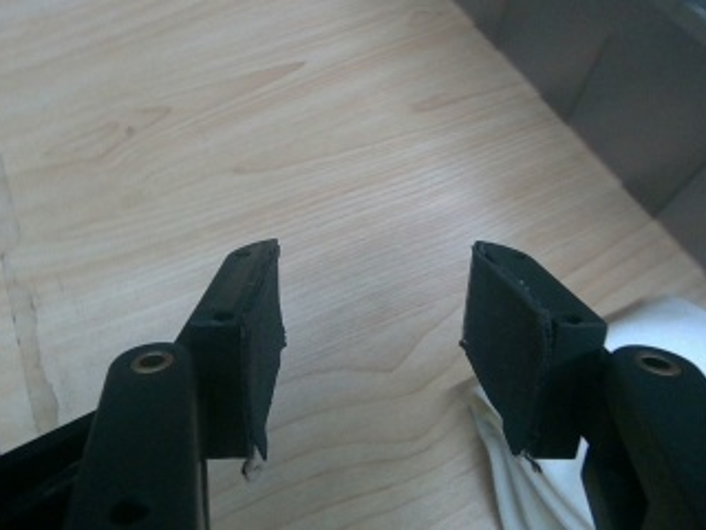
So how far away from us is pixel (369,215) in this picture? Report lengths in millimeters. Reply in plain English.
209 millimetres or so.
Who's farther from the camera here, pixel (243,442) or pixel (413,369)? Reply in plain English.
Looks like pixel (413,369).
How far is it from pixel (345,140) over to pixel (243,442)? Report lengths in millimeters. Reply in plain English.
I'd say 175 millimetres.
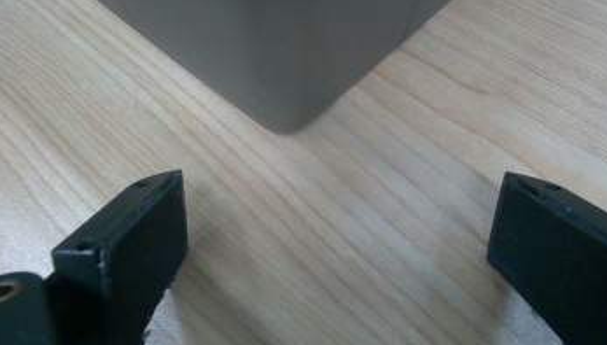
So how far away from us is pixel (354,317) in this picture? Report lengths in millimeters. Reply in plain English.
121 millimetres or so.
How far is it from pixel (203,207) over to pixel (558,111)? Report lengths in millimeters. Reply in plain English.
I'd say 147 millimetres.
